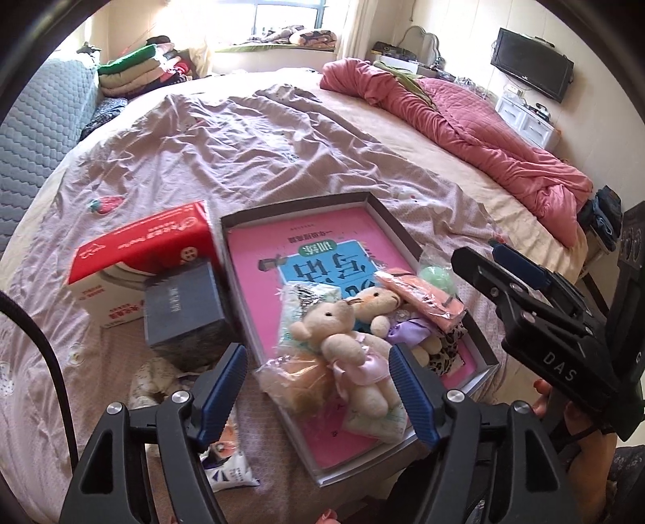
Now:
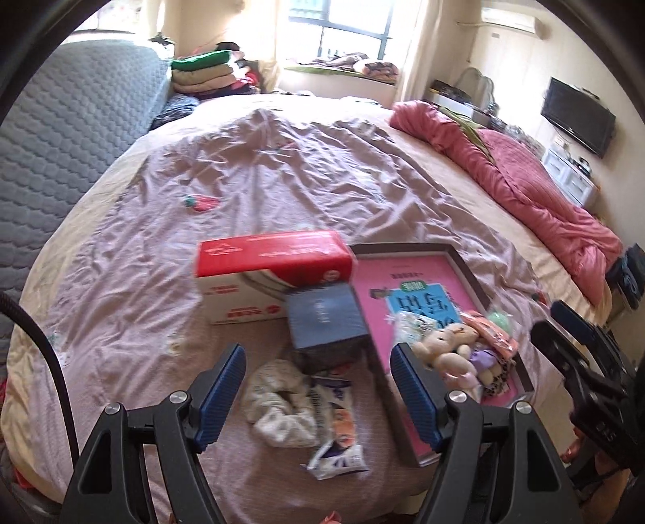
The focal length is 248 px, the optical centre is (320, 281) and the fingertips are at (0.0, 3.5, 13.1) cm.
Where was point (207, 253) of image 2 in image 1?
[80, 257]
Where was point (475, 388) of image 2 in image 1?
[389, 380]
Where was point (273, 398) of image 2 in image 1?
[144, 402]
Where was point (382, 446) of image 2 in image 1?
[280, 454]
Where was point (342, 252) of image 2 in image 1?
[198, 224]
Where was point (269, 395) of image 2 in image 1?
[141, 399]
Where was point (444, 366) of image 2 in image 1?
[331, 354]
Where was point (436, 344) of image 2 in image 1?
[320, 322]
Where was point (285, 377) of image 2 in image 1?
[155, 378]
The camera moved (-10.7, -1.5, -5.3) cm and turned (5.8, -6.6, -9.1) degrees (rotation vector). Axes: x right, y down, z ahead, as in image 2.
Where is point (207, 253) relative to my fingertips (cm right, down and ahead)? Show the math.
Same point in image 1: (80, 257)
Lens distortion: too large to triangulate
Estimated depth ≈ 25.6 cm
Right of the camera ≈ -12.6 cm
Down from the camera ≈ -3.2 cm
Offset = (right, down, depth) - fingertips = (-12.6, -3.2, 25.6) - (0.0, 3.5, 13.1) = (-12.6, -6.7, 12.5) cm
Is that point where the fingertips would close? no
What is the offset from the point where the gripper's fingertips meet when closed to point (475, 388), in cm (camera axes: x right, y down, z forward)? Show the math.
Same point in image 1: (389, 380)
Lens distortion: too large to triangulate
Estimated depth ≈ 20.3 cm
Right of the camera ≈ 16.1 cm
Down from the camera ≈ 11.1 cm
Offset = (right, down, depth) - fingertips = (16.1, 11.1, 20.3) - (0.0, 3.5, 13.1) = (16.1, 7.6, 7.2) cm
Is that point where the fingertips would close? no
